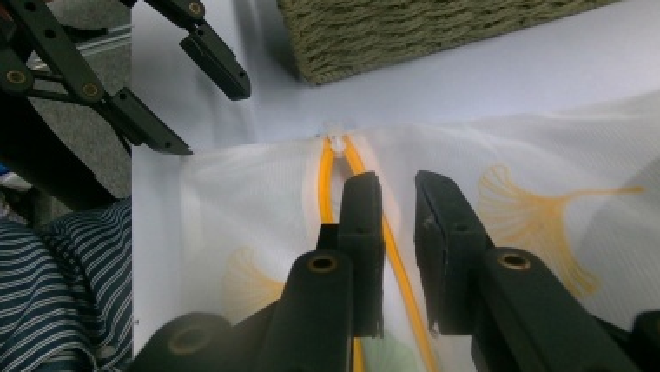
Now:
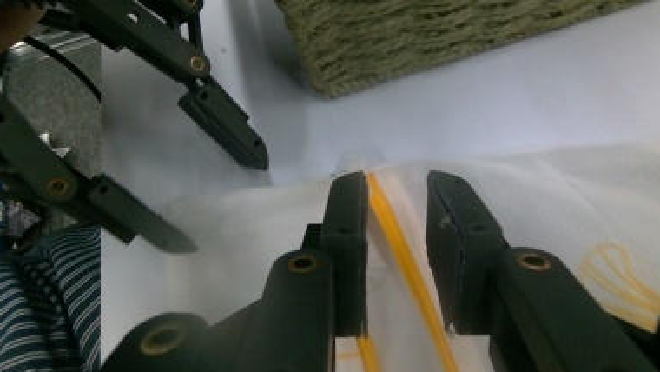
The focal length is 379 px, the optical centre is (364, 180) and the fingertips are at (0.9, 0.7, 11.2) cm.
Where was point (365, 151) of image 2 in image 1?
[342, 121]
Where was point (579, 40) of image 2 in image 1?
[506, 46]
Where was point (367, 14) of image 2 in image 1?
[344, 19]
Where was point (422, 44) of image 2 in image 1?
[386, 44]
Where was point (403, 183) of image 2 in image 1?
[370, 142]
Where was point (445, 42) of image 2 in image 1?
[403, 43]
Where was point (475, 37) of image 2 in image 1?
[425, 40]
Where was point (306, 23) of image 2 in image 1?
[299, 24]
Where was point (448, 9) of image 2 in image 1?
[403, 18]
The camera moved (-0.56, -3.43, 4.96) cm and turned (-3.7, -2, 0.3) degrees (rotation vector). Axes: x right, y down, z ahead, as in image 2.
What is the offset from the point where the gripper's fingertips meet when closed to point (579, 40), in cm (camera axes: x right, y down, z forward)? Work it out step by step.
Match in image 1: (506, 46)
Lens distortion: small
With the camera's turn undone = (506, 46) rotated by (3.7, 2, -0.3) degrees = (524, 15)
Parallax in x = 524 − 579 = -55 px
Pixels from centre = 524 − 364 = 160 px
Depth = (focal length × move right − pixels from centre × move ahead) / parallax = (379 × (-0.56) − 160 × 4.96) / (-55) = (-212.24 − 793.6) / (-55) = -1005.84 / (-55) = 18.3 cm
Right of the camera = (x − centre x) × depth / focal length = (579 − 364) × 18.3 / 379 = 10.4 cm
Down from the camera = (y − centre y) × depth / focal length = (40 − 180) × 18.3 / 379 = -6.8 cm
Offset = (right, down, depth) − fingertips = (10.4, -6.8, 18.3) − (0.9, 0.7, 11.2) = (9.5, -7.5, 7.1) cm
Between the fingers? no
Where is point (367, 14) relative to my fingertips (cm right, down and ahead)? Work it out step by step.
Match in image 1: (344, 19)
Lens distortion: small
With the camera's turn undone = (344, 19) rotated by (3.7, 2, -0.3) degrees = (356, -10)
Parallax in y = -10 − 14 = -24 px
Pixels from centre = -10 − 180 = -190 px
Depth = (focal length × move down − pixels from centre × move ahead) / parallax = (379 × (-3.43) − (-190) × 4.96) / (-24) = (-1299.97 − (-942.4)) / (-24) = -357.57 / (-24) = 14.9 cm
Right of the camera = (x − centre x) × depth / focal length = (367 − 364) × 14.9 / 379 = 0.1 cm
Down from the camera = (y − centre y) × depth / focal length = (14 − 180) × 14.9 / 379 = -6.5 cm
Offset = (right, down, depth) − fingertips = (0.1, -6.5, 14.9) − (0.9, 0.7, 11.2) = (-0.8, -7.2, 3.7) cm
Between the fingers? no
